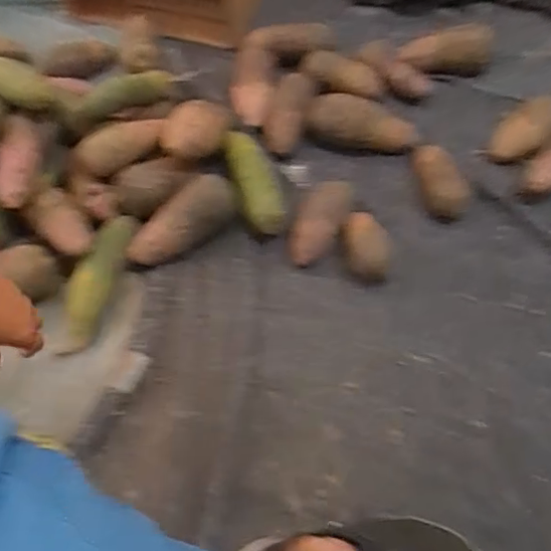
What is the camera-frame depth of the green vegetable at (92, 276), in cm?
75.3
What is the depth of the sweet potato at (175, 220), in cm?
77.3
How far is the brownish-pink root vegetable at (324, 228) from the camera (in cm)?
79.6
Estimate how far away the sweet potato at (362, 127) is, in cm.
87.2
